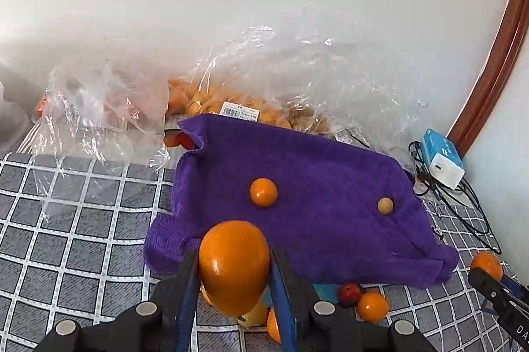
If the photo were cut vertically halfway between the small yellow-green fruit at <385, 205> and the smooth orange fruit at <234, 266>, would the small yellow-green fruit at <385, 205> be on the right or left piece?

Right

Would a right-to-left scan of this photo reach the smooth orange fruit at <234, 266> before the small yellow-green fruit at <385, 205>?

No

Would the camera flash's light be weaker by the time it reached the small orange fruit at <264, 192> than at the smooth orange fruit at <234, 266>?

Yes

Using screen coordinates where y increases downward, is the dy needed to move a cursor from the smooth orange fruit at <234, 266> to the small orange fruit at <264, 192> negative or positive?

Negative

